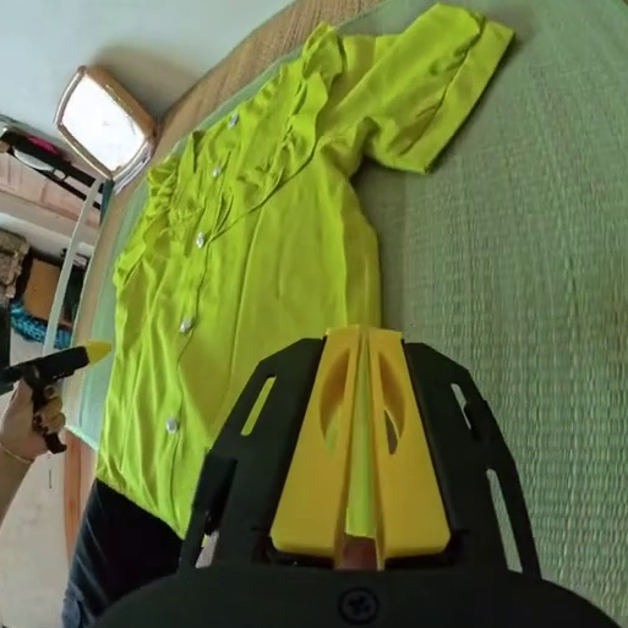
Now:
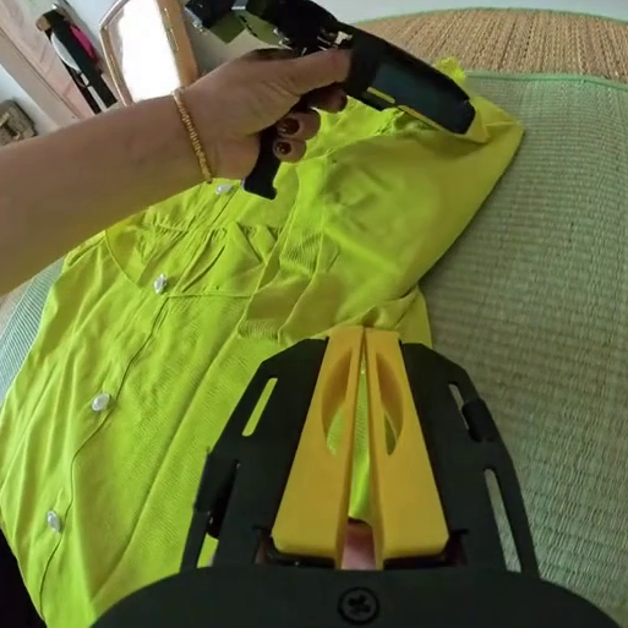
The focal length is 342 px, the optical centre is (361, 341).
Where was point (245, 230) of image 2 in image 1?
[242, 178]
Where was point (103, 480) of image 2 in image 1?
[202, 361]
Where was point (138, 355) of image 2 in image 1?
[202, 282]
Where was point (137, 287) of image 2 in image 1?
[185, 256]
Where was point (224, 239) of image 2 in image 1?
[231, 192]
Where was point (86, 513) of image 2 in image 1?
[195, 389]
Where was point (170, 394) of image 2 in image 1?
[231, 282]
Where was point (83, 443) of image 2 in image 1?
[182, 354]
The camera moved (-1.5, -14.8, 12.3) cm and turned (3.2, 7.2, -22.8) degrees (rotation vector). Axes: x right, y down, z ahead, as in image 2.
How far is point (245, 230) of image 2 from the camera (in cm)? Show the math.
In image 1: (242, 178)
Lens distortion: too large to triangulate
Depth ≈ 28.1 cm
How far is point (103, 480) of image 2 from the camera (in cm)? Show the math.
In image 1: (202, 361)
Lens distortion: too large to triangulate
Depth ≈ 21.3 cm
